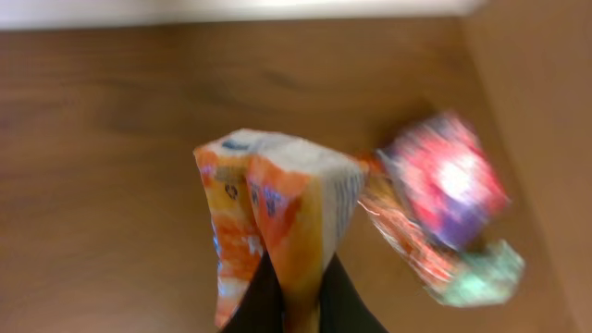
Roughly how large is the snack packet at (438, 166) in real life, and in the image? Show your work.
Real span ≈ 14.7 cm
Edges: (416, 126), (476, 234)
Span in pixels = √((476 - 416)² + (234 - 126)²) = 124 px
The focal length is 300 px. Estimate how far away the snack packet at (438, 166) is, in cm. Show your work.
Depth = focal length × real span / span in pixels = 300 × 14.7 / 124 = 35.6 cm
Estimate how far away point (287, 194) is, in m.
0.072
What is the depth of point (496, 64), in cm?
48.3
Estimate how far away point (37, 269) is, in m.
0.228
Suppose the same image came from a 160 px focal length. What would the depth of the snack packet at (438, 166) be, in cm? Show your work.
Depth = focal length × real span / span in pixels = 160 × 14.7 / 124 = 19.0 cm
